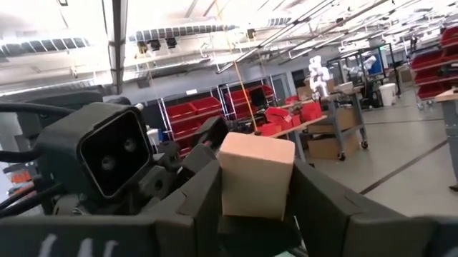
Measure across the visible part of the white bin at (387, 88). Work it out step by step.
Actual span ≈ 50.7 cm
Edges: (386, 84), (391, 104)
Apparent span = √((391 − 386)² + (104 − 84)²) = 21 px
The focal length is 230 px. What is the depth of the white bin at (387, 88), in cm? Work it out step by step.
Depth = focal length × actual span / apparent span = 230 × 50.7 / 21 = 555.3 cm
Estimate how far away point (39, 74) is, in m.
3.61
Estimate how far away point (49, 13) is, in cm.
265.2
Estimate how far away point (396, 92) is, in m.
5.38
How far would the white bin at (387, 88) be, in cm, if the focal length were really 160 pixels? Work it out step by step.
Depth = focal length × actual span / apparent span = 160 × 50.7 / 21 = 386.3 cm
